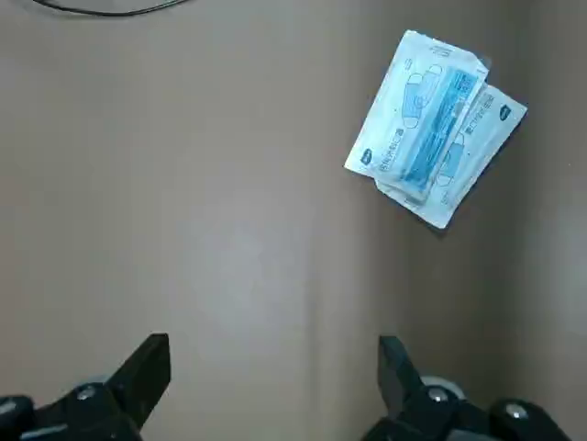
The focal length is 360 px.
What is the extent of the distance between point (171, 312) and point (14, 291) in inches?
12.13

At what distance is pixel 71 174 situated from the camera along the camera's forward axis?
64.3cm

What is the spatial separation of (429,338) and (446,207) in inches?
9.57

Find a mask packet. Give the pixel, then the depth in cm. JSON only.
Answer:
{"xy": [433, 125], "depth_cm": 58.5}

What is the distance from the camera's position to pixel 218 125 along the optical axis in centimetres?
62.1

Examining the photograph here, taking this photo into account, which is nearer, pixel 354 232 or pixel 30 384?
pixel 354 232

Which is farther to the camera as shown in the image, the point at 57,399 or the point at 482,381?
the point at 57,399

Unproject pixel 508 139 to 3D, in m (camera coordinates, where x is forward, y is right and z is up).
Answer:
(0.601, 0.364, 0.147)

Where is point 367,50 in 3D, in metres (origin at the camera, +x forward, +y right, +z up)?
(0.594, 0.121, 0.293)

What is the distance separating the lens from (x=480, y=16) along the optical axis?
0.58 metres

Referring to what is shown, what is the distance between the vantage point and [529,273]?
629mm

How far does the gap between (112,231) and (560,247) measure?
806mm

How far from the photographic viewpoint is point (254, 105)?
614mm

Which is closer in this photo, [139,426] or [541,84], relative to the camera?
[139,426]

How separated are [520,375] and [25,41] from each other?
107.1 cm

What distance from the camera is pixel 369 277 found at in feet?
2.11

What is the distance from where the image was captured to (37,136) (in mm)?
637

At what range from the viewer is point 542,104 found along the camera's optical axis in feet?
1.94
